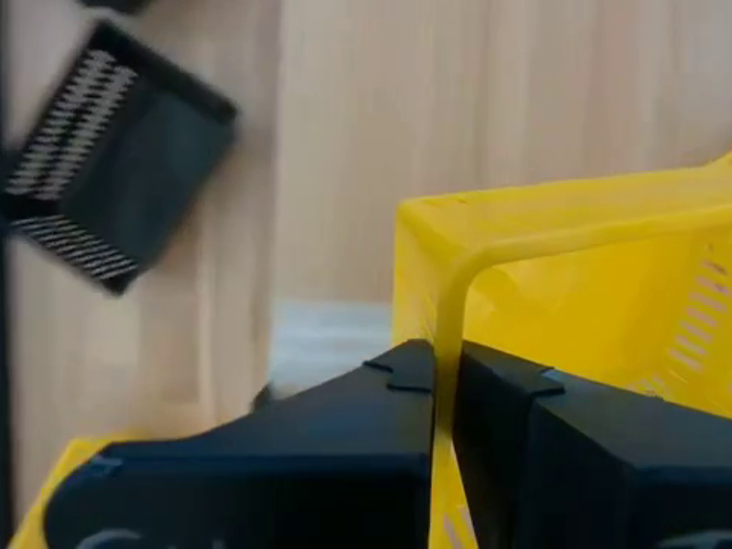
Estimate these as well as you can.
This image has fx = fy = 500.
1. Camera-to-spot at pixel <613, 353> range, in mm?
191 mm
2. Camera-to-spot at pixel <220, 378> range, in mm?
405 mm
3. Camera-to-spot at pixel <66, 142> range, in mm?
377 mm
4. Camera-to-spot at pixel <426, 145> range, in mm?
246 mm
